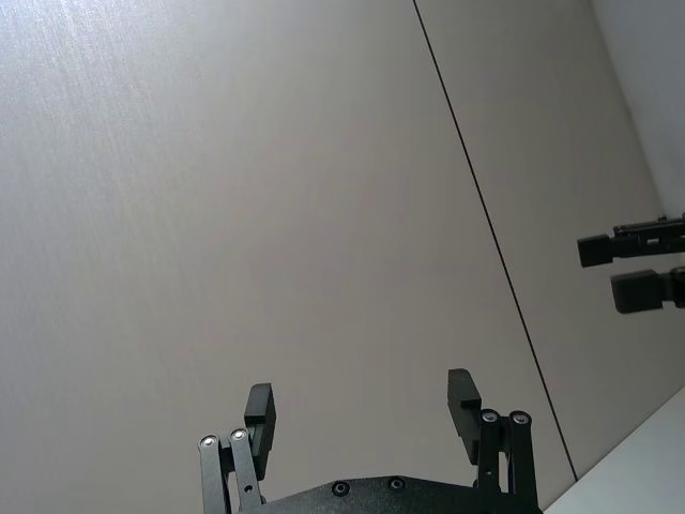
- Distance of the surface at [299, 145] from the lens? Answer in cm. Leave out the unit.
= 44.3
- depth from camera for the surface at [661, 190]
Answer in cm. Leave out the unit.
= 72.0
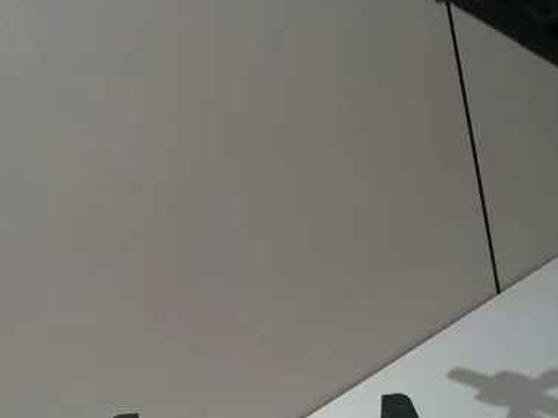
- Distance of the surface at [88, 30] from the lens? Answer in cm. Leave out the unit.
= 33.4
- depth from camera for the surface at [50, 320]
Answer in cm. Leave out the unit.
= 33.8
